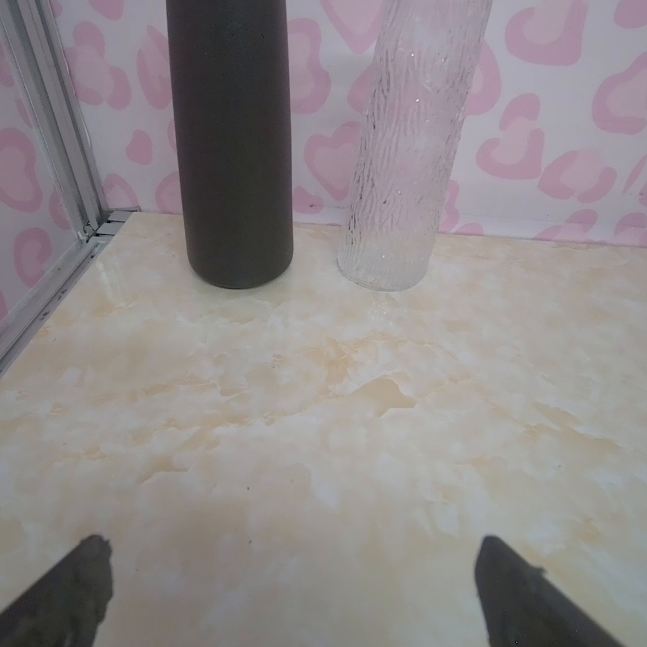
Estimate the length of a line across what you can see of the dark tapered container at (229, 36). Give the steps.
Real size ≈ 8.4 cm
Edges: (177, 145), (290, 140)
Size in pixels = √((290 - 177)² + (145 - 140)²) = 113 px
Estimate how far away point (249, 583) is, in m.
0.180
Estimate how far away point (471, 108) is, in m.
0.371
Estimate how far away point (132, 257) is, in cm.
36.9
